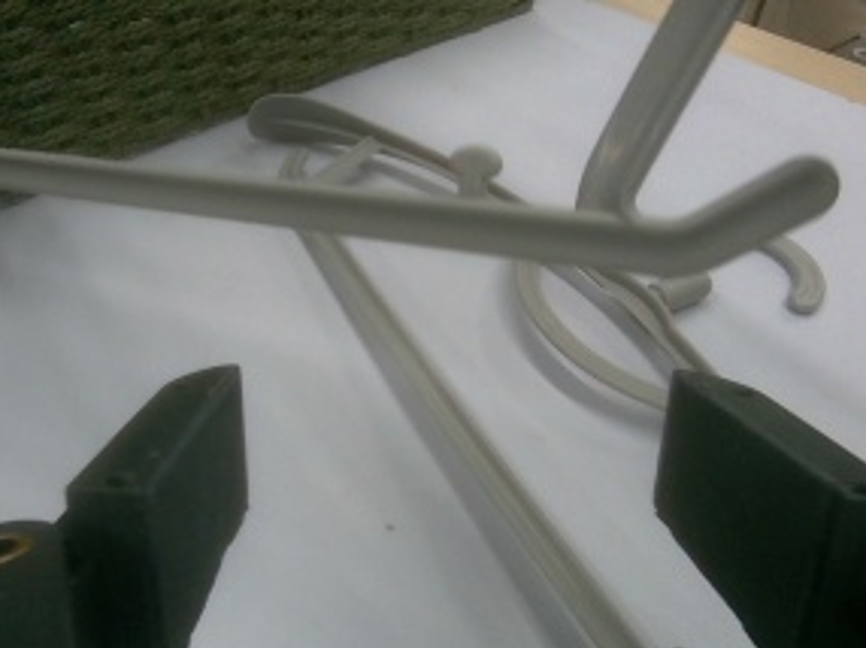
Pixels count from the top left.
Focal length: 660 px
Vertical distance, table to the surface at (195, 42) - 46 mm
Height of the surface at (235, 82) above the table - 20 mm
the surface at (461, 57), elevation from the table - 0 mm
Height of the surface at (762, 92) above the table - 0 mm
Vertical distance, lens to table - 196 mm
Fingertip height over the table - 106 mm
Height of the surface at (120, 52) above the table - 53 mm
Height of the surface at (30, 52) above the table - 65 mm
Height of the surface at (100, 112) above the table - 30 mm
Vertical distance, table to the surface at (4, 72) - 60 mm
